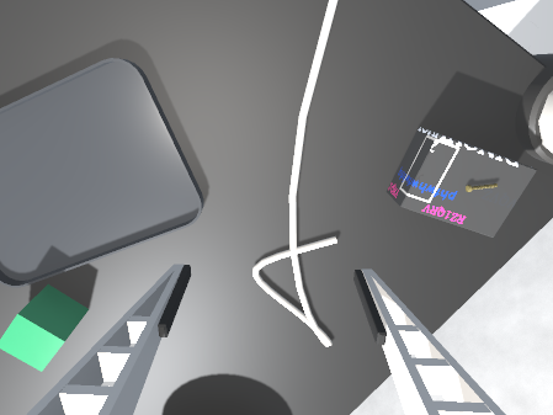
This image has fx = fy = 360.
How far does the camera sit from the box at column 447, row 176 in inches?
11.5 inches from the camera.

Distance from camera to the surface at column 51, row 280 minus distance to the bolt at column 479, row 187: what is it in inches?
2.9 inches farther.

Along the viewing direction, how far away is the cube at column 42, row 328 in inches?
It's roughly 12.9 inches from the lens.

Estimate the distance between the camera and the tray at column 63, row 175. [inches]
12.7 inches from the camera.

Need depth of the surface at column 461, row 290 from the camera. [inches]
Estimated at 14.9 inches.

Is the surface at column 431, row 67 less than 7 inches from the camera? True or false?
False

